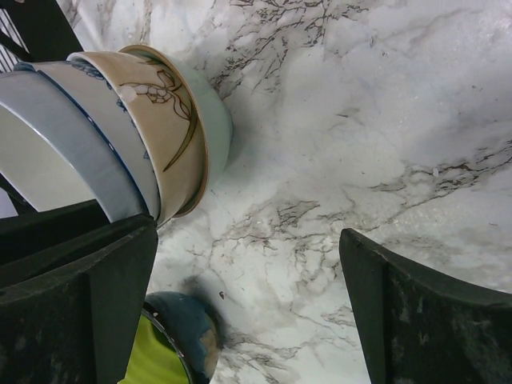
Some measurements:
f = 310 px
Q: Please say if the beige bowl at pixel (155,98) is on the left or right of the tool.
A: left
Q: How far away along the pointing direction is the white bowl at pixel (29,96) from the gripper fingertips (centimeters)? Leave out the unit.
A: 4.3
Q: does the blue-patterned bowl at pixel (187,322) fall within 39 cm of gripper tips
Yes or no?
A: Yes
